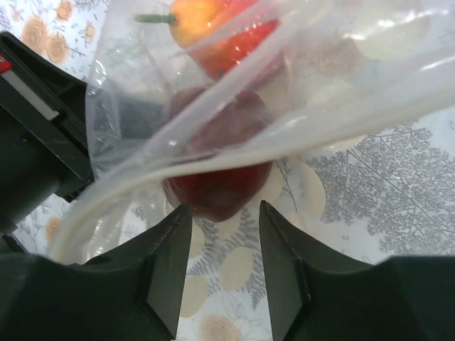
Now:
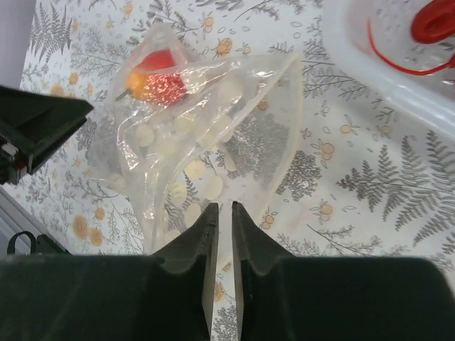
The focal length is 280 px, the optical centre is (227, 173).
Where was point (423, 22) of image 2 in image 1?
out of view
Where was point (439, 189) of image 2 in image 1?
out of view
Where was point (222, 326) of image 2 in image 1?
out of view
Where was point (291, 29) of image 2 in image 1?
out of view
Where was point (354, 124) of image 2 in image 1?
out of view
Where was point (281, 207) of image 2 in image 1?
hidden
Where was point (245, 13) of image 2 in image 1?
out of view
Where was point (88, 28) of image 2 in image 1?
out of view
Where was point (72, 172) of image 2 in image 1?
hidden
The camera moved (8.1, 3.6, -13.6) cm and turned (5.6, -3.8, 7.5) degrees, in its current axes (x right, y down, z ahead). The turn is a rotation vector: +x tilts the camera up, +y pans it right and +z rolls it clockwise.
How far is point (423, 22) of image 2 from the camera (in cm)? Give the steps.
In image 1: out of view, so can't triangulate
Depth ≈ 20.9 cm
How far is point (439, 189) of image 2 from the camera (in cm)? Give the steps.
In image 1: out of view, so can't triangulate
Depth ≈ 23.2 cm
